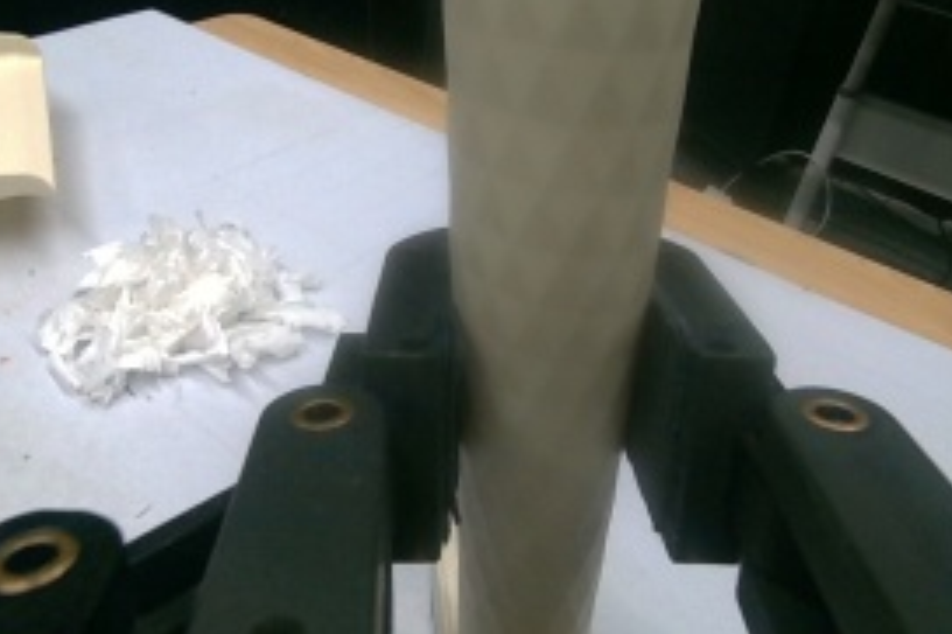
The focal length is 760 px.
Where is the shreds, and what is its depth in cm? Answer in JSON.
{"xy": [180, 309], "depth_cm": 33.9}
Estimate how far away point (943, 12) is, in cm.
138.0
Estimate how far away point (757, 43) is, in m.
1.71
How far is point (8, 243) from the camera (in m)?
0.39
